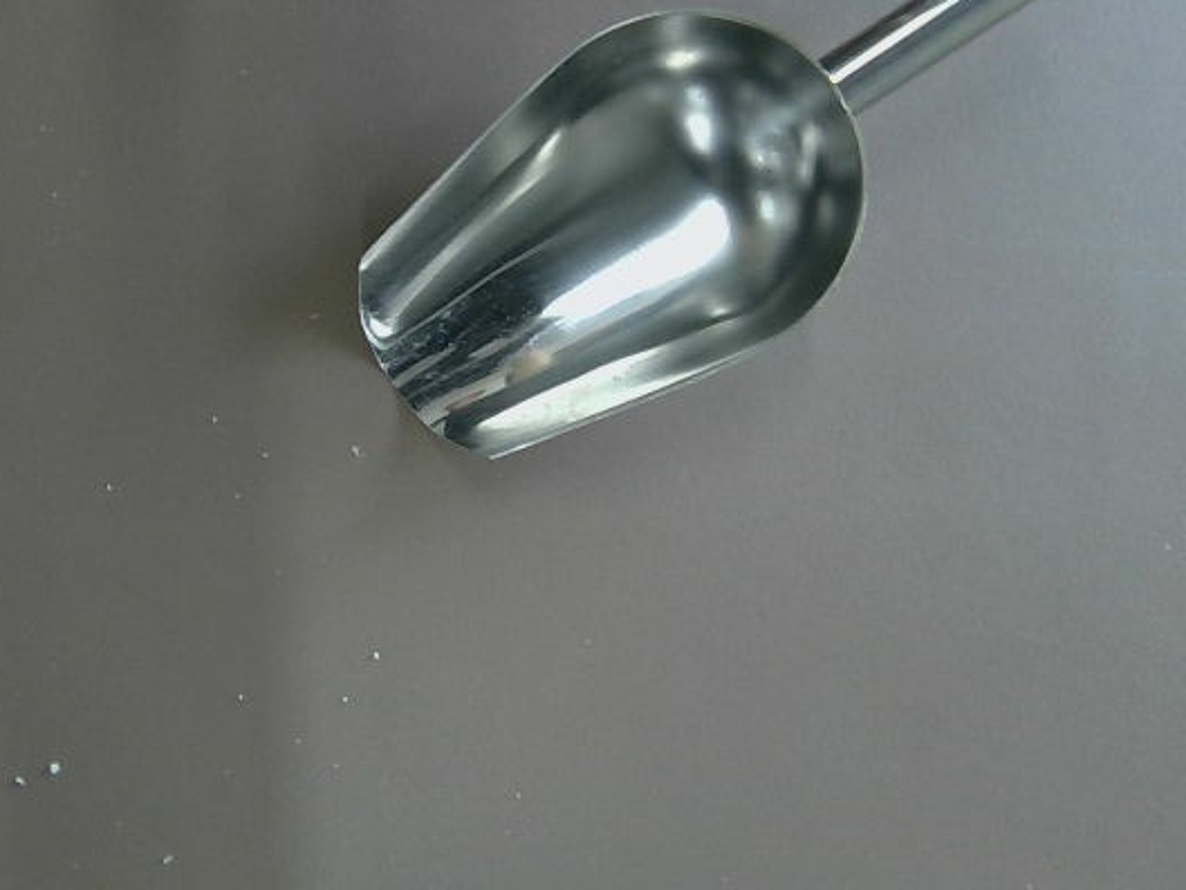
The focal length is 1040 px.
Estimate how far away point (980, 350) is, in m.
0.325
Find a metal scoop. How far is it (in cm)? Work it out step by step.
Pixel: (655, 211)
Edges: (661, 14), (853, 234)
Size in the image = sqrt((853 - 661)**2 + (234 - 14)**2) = 292 px
Actual size ~ 8.1 cm
Depth = focal length * actual size / size in the image = 1040 * 8.1 / 292 = 28.8 cm
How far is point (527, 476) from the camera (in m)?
0.319
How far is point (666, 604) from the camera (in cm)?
32.1
